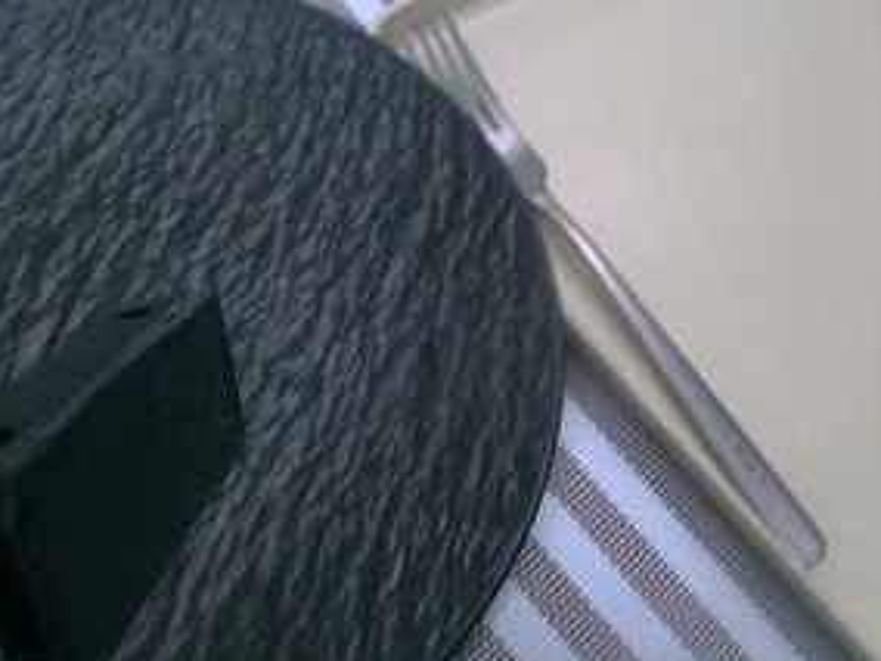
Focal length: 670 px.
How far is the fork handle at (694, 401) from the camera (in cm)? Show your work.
Physical span ~ 13.2 cm
Edges: (537, 196), (817, 560)
Span in the image = sqrt((817 - 537)**2 + (560 - 196)**2) = 459 px
Depth = focal length * physical span / span in the image = 670 * 13.2 / 459 = 19.3 cm
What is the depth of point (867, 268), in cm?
23.3
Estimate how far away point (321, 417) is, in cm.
15.8
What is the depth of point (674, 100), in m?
0.240
